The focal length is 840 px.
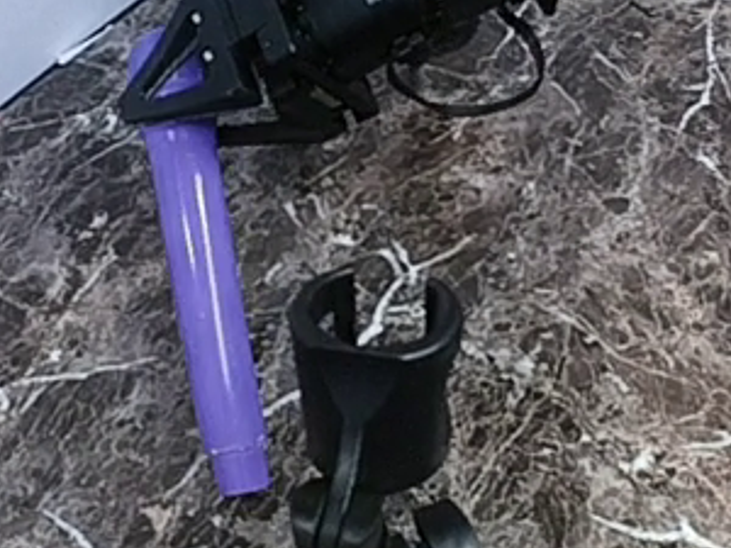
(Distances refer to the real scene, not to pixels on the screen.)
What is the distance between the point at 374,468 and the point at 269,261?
31.4 cm

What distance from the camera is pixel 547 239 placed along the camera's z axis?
0.486 metres

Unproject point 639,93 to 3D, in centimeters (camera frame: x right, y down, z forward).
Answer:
(19.8, -12.5, 56.8)

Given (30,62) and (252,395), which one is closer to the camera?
(252,395)

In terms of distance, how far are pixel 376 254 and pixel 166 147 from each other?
160mm

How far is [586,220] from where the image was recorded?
0.495 metres

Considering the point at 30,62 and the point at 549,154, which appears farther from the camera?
the point at 30,62

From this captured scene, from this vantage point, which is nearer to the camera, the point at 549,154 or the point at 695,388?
the point at 695,388

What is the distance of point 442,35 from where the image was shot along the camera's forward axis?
357 mm

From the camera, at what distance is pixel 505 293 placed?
0.464 meters

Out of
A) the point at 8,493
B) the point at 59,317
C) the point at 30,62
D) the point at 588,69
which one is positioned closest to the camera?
the point at 8,493

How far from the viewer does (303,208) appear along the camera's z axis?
52.1 centimetres

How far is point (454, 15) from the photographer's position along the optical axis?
0.344 meters

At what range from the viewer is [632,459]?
38.8cm

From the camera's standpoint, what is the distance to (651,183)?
508 mm

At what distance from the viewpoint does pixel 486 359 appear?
43.5 centimetres

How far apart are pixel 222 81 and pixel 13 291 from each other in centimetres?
23.3

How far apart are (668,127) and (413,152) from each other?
0.178m

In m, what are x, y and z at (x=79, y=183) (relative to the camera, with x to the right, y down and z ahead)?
(-0.199, -0.060, 0.555)

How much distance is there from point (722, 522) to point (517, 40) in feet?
1.320

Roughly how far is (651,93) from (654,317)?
20.2 centimetres

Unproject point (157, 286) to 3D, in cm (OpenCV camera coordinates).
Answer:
(-12.4, 0.8, 48.8)

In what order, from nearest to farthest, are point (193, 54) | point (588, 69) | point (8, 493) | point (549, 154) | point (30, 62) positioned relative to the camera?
point (193, 54) < point (8, 493) < point (549, 154) < point (588, 69) < point (30, 62)
